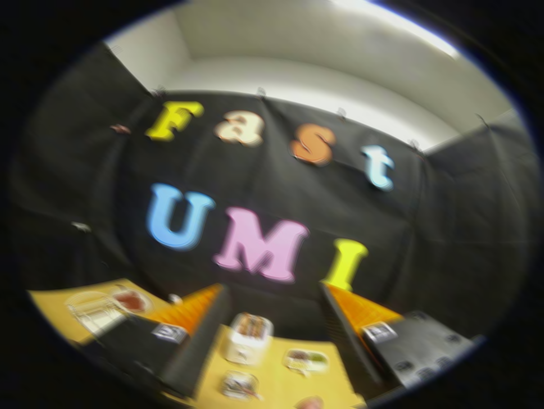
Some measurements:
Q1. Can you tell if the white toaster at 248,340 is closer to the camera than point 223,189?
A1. Yes

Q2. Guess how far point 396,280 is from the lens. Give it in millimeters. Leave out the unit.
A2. 754

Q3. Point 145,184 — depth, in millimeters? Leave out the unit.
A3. 779

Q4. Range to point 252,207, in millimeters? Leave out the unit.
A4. 784

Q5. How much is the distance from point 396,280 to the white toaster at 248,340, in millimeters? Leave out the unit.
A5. 827

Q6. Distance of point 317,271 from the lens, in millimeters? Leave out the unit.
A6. 751

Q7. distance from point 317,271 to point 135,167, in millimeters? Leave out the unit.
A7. 1108

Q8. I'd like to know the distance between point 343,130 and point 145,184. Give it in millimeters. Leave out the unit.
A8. 1077

